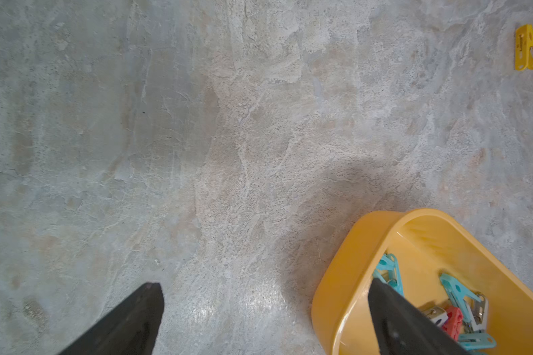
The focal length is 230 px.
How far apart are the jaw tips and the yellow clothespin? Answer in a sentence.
It measures 44.0cm.
